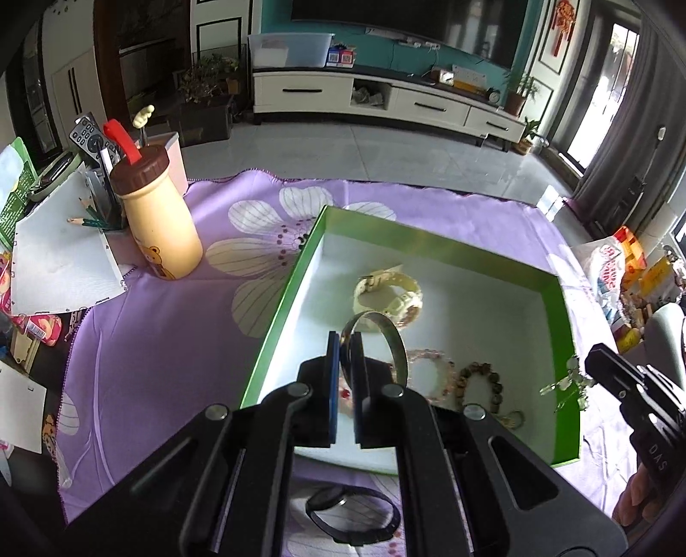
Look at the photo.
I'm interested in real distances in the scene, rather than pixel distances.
distance the spot at (174,150) and the spot at (500,148) Answer: Roughly 2.397 metres.
closer to camera: the spot at (560,269) or the spot at (496,463)? Answer: the spot at (496,463)
Tell me the distance from the viewpoint to the spot at (174,150). Answer: Estimated at 0.285 metres.
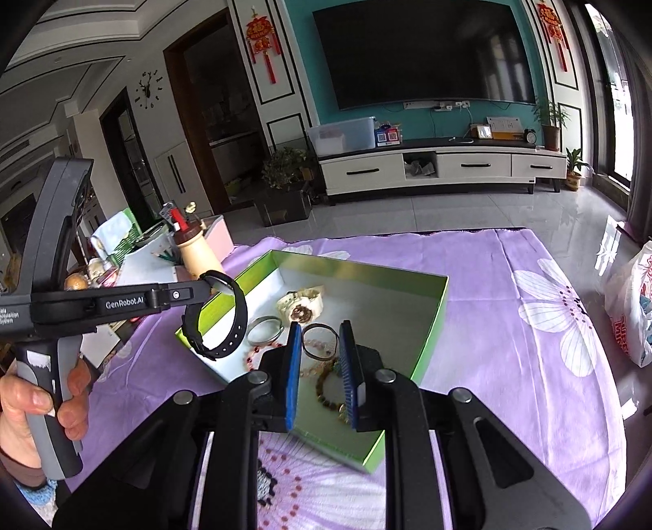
distance the spot at (329,280) and the spot at (429,97) Answer: Roughly 1.874 metres.
closer to camera: the spot at (244,151) or the spot at (291,197)? Answer: the spot at (291,197)
Tell me the distance from the viewpoint to the spot at (231,207). Answer: Estimated at 2.738 metres.
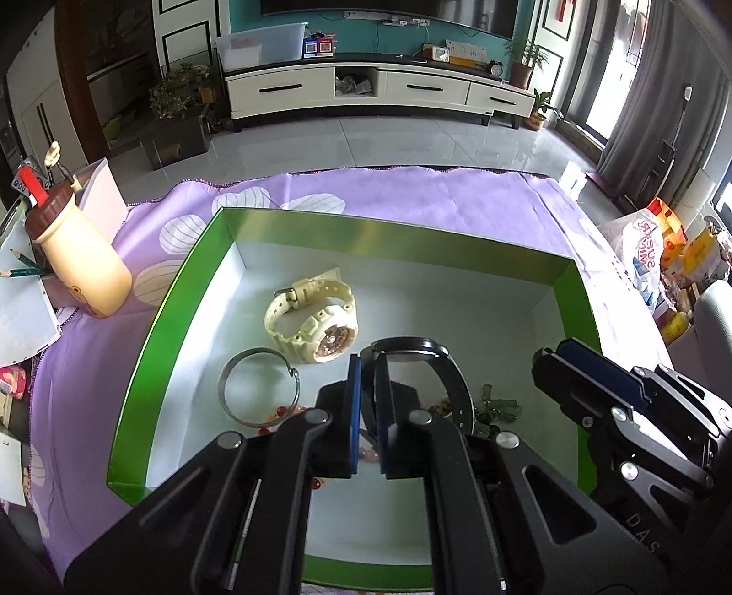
distance the spot at (558,233) and the spot at (347,415) Answer: Roughly 0.366 metres.
closer to camera: the spot at (545,367) or the spot at (347,415)? Answer: the spot at (347,415)
Tell me the distance from the viewpoint to the spot at (508,294). Answer: Estimated at 0.217 metres.
